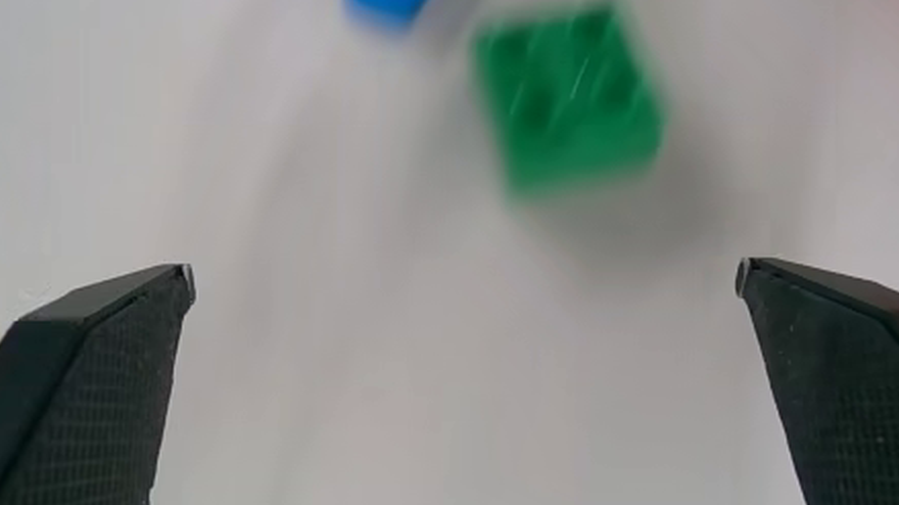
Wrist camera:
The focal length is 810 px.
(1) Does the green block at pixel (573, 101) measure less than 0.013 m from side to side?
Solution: nope
